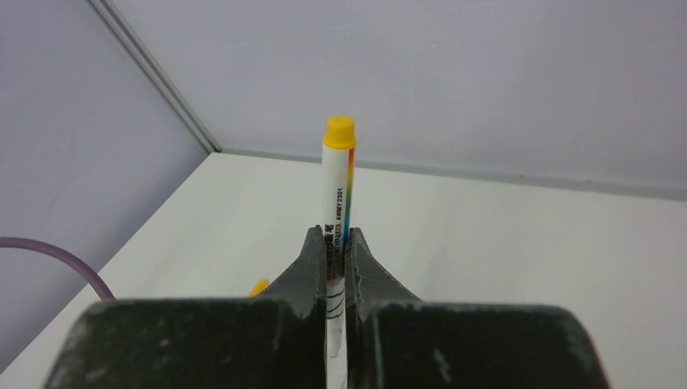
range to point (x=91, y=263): 708 mm
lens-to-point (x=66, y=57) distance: 626 mm
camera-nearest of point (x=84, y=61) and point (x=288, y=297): Point (x=288, y=297)
